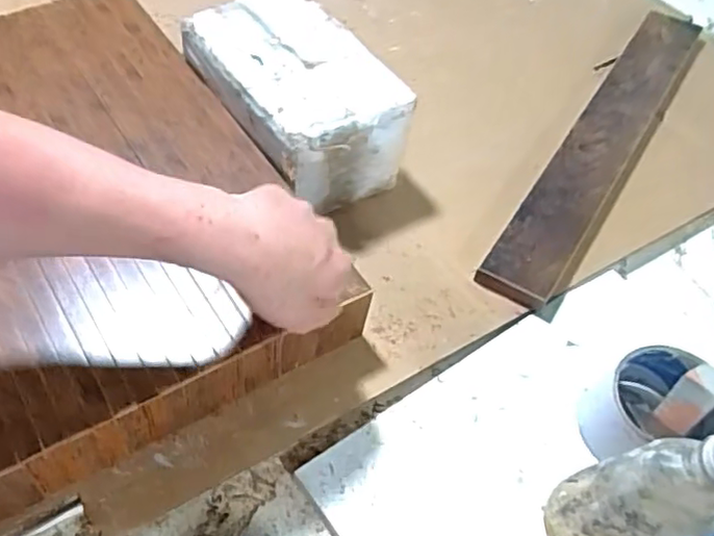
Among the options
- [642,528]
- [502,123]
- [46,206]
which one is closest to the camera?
[46,206]

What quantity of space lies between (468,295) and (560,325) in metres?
0.076

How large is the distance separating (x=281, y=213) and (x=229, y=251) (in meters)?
0.052

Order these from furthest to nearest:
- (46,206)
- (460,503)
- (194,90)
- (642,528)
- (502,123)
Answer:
(502,123)
(194,90)
(460,503)
(642,528)
(46,206)

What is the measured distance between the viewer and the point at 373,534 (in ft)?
1.416

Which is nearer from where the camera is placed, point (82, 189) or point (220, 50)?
point (82, 189)

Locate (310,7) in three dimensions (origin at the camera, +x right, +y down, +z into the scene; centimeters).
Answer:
(-4.5, -23.3, 61.5)

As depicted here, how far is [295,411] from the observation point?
0.476 meters

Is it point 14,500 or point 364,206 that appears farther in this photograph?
point 364,206

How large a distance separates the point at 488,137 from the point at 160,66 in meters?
0.329

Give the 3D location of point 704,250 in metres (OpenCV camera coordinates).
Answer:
(0.308, -0.012, 0.645)

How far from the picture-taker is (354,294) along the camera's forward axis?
18.81 inches

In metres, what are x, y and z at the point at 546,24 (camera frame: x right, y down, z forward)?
(0.208, -0.271, 0.808)

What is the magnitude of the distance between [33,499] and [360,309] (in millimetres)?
266

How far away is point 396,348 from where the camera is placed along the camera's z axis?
1.713 ft

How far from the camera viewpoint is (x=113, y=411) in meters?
0.390

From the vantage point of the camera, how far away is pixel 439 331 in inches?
21.26

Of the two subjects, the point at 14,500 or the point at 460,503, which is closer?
the point at 14,500

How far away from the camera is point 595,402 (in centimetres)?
52.0

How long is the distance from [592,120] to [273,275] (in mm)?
454

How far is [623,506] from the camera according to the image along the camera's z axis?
1.222 feet

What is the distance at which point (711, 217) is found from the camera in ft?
2.190

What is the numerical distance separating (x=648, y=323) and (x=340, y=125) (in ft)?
0.996
